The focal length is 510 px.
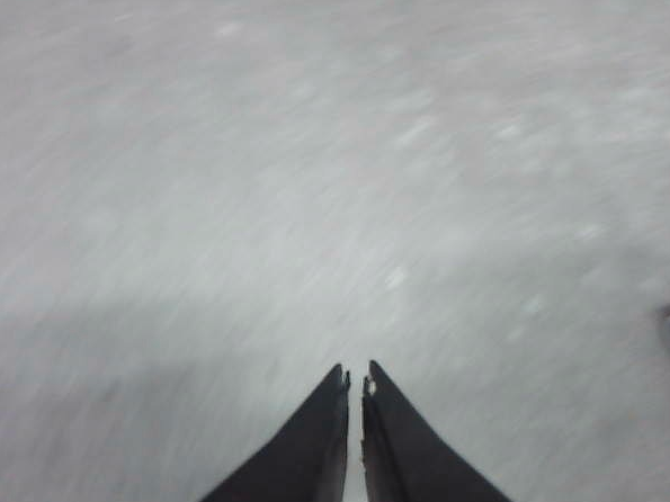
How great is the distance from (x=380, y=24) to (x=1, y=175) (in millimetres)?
286

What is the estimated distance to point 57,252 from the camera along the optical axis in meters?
0.283

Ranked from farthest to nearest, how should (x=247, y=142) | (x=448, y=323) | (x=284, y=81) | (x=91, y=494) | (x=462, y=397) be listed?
(x=284, y=81) > (x=247, y=142) > (x=448, y=323) > (x=462, y=397) > (x=91, y=494)

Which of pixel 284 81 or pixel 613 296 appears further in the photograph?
pixel 284 81

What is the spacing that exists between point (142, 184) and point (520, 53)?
0.299 m

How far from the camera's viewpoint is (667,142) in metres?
0.359

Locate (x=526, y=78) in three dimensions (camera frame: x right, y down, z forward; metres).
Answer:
(0.145, -0.131, 0.387)

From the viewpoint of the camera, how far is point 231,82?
0.363 meters

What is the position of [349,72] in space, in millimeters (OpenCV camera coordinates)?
(11, -131, 378)

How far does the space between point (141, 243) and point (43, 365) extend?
0.077 metres

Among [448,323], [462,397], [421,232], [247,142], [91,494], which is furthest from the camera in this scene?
[247,142]

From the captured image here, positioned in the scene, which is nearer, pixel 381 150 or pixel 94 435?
pixel 94 435

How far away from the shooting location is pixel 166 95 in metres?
0.352

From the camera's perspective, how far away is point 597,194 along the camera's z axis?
0.330 metres

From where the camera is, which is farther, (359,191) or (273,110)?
(273,110)

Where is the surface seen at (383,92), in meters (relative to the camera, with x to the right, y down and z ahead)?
(0.035, -0.114, 0.369)

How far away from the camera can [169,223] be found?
298 millimetres

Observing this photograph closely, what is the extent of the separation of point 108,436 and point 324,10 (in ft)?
1.122

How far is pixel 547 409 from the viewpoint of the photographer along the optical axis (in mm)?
253

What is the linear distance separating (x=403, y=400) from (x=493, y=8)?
1.380 feet

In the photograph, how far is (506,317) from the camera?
0.914 ft

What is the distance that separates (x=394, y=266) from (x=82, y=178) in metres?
0.191

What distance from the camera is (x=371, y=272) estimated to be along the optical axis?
28.8 cm
